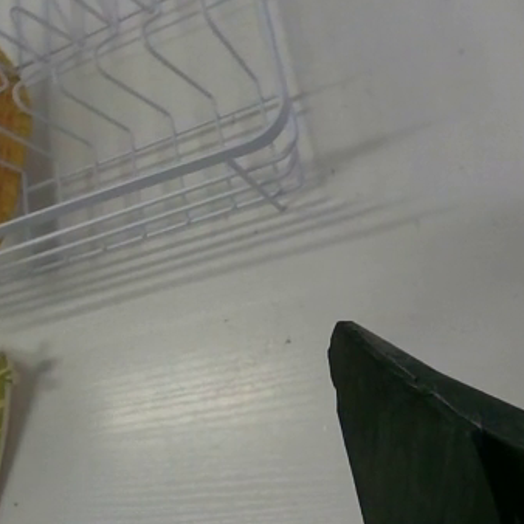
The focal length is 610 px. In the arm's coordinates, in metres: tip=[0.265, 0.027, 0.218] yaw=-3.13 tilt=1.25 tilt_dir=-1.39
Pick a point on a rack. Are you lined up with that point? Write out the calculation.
Rack: at (123, 0)
Where the gripper would land if lowered vertically: (342, 406)
Offset right in the picture ≈ -0.136 m
Offset up in the picture ≈ 0.309 m
Picture right, in the arm's axes = (cos(yaw), sin(yaw)) = (cos(-3.13), sin(-3.13)) = (-1.000, -0.012)
Picture up, in the arm's axes = (-sin(yaw), cos(yaw)) = (0.012, -1.000)
Move = offset right × picture right + offset up × picture up = -0.136 × (-1.000, -0.012) + 0.309 × (0.012, -1.000) = (0.140, -0.307) m
New position = tip + move = (0.265, 0.027) + (0.140, -0.307) = (0.405, -0.280) m
Distance to move = √(0.140² + (-0.307)²) = 0.337 m
Lined up (within 0.02 m)? 0.337 ≥ 0.02, so no
